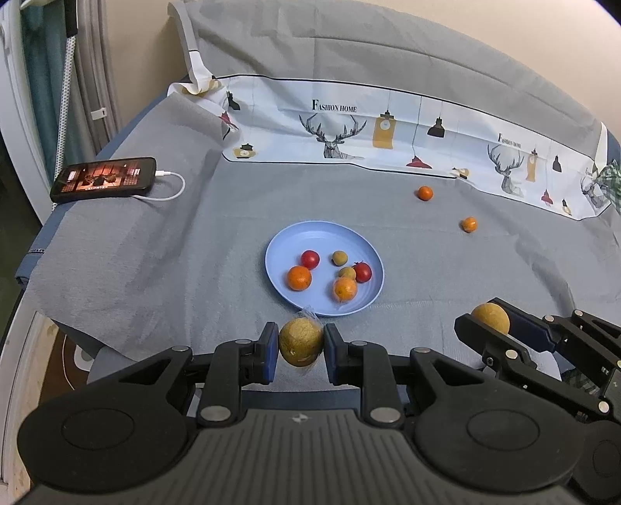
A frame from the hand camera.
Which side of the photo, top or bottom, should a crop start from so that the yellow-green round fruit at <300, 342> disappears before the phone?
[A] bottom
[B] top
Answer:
[A]
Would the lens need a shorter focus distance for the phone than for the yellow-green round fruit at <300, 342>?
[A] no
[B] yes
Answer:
[A]
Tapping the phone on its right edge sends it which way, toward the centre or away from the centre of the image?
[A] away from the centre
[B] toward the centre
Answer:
[A]
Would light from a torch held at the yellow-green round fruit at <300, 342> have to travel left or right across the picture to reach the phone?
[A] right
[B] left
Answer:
[B]
